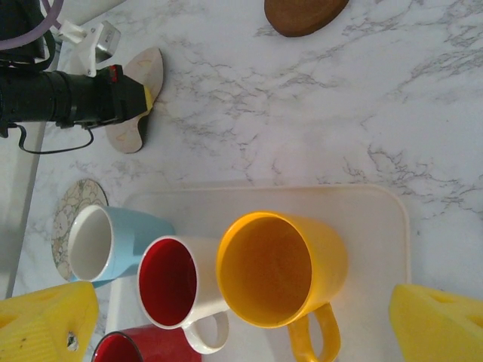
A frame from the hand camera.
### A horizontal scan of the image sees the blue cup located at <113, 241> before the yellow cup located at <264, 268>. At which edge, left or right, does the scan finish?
Right.

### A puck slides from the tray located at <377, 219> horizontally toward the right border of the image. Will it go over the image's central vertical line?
No.

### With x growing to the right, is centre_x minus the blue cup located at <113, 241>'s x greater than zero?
Yes.

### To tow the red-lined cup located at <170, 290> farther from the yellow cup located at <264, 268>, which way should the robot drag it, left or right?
Left.

